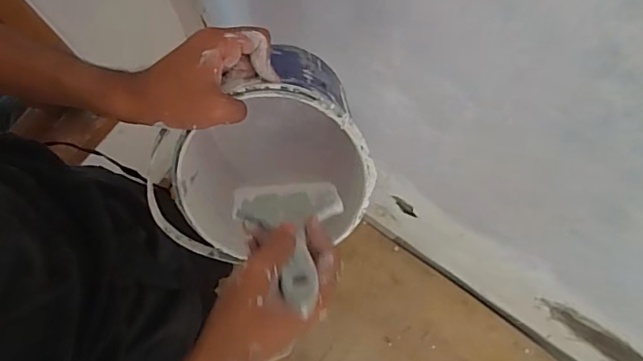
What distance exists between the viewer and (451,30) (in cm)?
52.1

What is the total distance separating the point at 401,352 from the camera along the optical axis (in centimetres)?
144.2

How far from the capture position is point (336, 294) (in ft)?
4.882

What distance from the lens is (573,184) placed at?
0.623 m

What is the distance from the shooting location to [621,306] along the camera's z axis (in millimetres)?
877

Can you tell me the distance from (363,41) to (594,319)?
0.786 metres

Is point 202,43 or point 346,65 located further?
point 346,65

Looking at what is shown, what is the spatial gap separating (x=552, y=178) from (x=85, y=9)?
2.489 ft

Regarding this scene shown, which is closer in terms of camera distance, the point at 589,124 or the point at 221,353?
the point at 221,353

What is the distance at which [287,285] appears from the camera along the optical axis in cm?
35.6

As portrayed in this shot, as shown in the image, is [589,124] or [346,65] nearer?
[589,124]

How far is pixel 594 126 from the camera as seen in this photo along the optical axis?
1.660ft

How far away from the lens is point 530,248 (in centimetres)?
90.9

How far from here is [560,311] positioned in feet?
3.642

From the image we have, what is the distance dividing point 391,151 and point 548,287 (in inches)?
17.99

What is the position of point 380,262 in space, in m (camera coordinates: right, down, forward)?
(0.181, 0.249, 1.505)

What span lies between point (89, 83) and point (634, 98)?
1.516 feet

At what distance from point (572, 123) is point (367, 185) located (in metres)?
0.239

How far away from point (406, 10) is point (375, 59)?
13.0cm

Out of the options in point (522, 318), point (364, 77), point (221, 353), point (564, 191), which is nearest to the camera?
point (221, 353)

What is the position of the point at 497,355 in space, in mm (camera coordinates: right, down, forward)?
(512, 509, 1439)

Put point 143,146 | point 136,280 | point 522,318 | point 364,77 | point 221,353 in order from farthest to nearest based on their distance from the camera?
point 522,318 → point 143,146 → point 364,77 → point 136,280 → point 221,353

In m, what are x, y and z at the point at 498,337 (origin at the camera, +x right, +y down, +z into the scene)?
(0.519, 0.461, 1.448)
